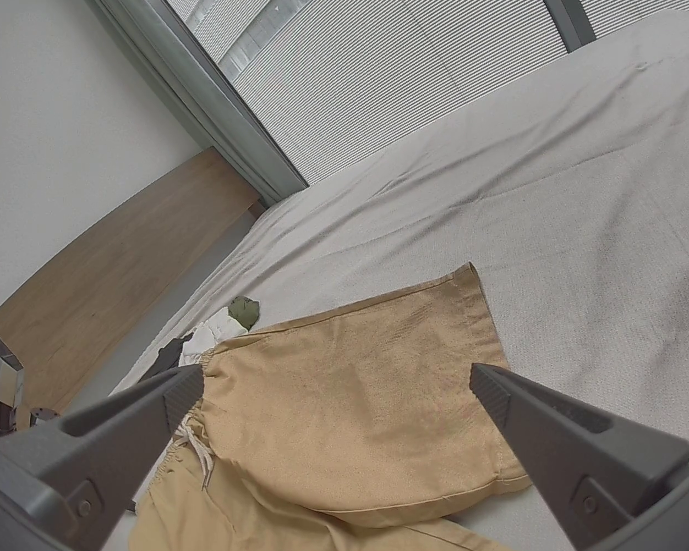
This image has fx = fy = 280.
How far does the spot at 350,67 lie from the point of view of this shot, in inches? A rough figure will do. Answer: 39 inches
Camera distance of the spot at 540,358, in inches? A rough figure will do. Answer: 8 inches
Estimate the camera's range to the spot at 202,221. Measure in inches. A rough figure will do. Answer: 48 inches
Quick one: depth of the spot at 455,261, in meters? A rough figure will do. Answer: 0.35 meters
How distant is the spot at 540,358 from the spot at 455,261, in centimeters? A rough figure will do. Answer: 17 centimeters
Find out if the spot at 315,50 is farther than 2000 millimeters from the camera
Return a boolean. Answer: False
